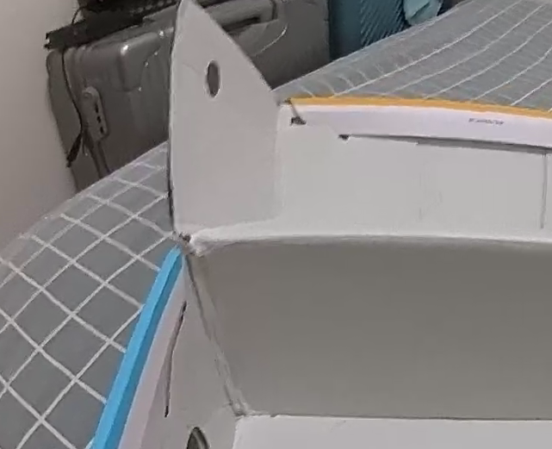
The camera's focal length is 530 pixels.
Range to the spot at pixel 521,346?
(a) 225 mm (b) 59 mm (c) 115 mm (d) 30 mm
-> a
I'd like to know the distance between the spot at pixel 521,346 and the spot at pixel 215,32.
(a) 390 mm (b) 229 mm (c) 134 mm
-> b
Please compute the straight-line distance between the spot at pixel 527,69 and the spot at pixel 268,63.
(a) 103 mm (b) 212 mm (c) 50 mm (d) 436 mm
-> d
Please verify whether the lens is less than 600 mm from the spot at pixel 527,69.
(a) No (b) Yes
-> a
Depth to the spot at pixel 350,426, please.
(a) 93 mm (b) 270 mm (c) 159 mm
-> b
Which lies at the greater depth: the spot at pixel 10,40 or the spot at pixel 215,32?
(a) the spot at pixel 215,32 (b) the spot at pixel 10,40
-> b
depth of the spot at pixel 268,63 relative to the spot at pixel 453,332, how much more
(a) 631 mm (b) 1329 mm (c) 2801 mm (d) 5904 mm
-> a
